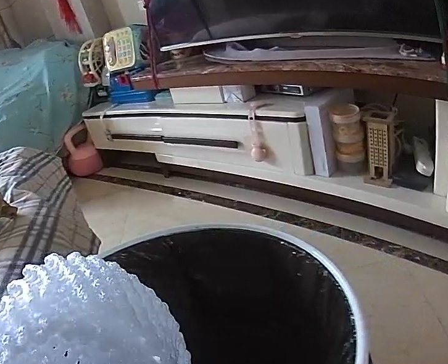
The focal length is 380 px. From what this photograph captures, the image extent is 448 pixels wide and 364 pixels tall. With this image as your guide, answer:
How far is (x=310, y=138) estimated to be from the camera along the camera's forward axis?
1087 mm

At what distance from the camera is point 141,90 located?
1.555 meters

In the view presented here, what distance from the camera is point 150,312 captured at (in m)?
0.116

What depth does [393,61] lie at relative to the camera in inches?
36.06

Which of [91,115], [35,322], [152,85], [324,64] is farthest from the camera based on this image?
[91,115]

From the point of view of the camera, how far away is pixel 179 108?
4.464 feet

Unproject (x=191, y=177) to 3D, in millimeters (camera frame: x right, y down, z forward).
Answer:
(-126, -19, 1537)

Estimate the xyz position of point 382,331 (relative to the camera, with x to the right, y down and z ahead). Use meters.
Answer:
(0.351, 0.289, 0.718)

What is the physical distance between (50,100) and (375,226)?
1.514 metres

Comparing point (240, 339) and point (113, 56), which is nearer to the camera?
point (240, 339)

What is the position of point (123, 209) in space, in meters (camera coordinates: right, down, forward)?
(-0.391, 0.105, 1.446)

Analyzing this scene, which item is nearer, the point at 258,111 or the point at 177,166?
the point at 258,111

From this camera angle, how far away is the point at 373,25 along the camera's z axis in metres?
0.986

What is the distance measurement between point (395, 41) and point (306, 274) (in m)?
1.047

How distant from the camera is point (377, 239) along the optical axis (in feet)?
3.225

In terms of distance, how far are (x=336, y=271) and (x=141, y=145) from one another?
1.484m

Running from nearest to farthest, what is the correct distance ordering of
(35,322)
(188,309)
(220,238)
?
(35,322) < (220,238) < (188,309)

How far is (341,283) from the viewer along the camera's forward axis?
17.5cm

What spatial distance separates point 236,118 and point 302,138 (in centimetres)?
22.9

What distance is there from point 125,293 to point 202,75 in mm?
1194

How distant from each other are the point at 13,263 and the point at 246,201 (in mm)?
1022

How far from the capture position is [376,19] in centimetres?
96.8

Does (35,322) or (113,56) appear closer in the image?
(35,322)
